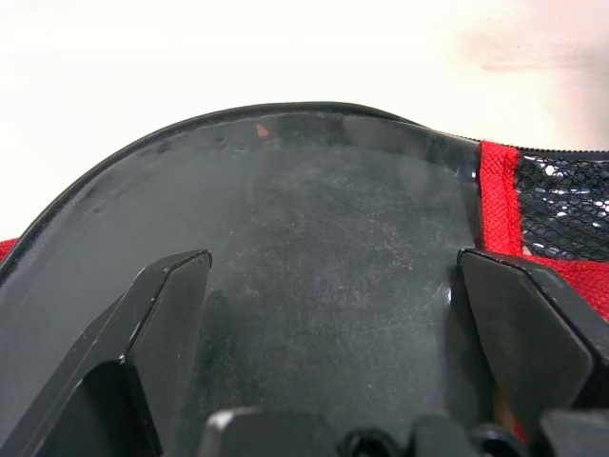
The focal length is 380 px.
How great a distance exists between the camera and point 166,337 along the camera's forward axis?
7.0cm

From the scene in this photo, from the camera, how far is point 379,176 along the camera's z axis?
126 mm

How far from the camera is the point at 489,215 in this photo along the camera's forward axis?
11.1cm

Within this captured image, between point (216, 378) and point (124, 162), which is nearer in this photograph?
point (216, 378)

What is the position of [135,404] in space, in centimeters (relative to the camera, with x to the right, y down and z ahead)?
(-2.8, 2.8, 6.1)

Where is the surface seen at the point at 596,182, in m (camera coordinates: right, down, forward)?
(0.086, -0.014, 0.109)

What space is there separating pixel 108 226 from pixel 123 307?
0.229 ft

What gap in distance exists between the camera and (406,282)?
0.348 feet

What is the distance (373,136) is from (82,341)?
107mm

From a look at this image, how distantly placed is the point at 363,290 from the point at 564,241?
5.9 centimetres

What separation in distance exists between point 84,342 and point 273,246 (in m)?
0.063

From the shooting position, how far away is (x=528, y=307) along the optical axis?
2.84 inches

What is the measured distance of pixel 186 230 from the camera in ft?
0.411

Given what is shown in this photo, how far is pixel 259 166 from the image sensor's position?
13.5 cm

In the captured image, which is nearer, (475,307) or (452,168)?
(475,307)

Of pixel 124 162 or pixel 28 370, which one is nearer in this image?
pixel 28 370

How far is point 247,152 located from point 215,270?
0.047 m

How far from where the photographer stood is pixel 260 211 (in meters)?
0.125

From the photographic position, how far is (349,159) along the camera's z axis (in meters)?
0.132

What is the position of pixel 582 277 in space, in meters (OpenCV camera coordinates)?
(0.073, 0.012, 0.098)

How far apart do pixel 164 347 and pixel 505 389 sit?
0.234 feet
